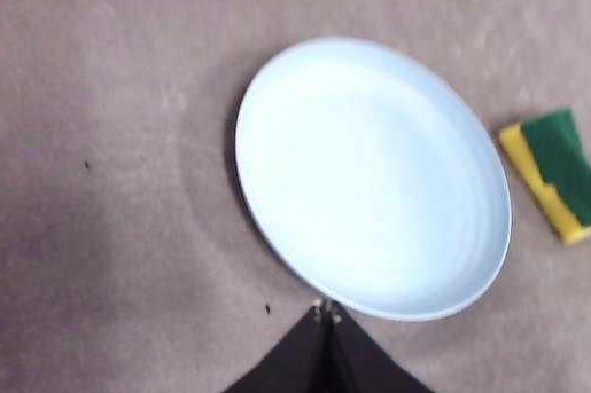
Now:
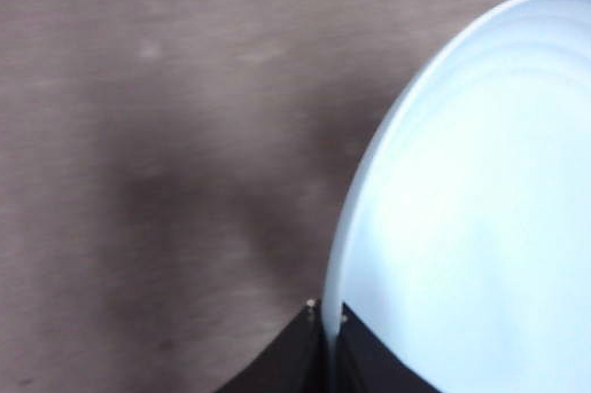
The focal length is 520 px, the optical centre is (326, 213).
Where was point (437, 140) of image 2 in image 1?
out of view
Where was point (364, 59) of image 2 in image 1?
out of view
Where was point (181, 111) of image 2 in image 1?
out of view
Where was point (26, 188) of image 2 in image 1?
out of view
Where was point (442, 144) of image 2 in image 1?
out of view
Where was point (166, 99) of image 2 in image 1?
out of view
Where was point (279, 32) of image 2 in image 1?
out of view
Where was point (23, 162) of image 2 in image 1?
out of view
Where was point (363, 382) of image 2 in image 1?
on the gripper
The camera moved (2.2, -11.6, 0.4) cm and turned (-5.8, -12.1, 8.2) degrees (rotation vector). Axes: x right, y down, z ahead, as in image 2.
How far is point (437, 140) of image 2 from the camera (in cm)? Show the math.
Same point in image 1: out of view, so can't triangulate
Estimated depth ≈ 16.4 cm
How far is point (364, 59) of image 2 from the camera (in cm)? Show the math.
Same point in image 1: out of view, so can't triangulate
Estimated depth ≈ 39.5 cm
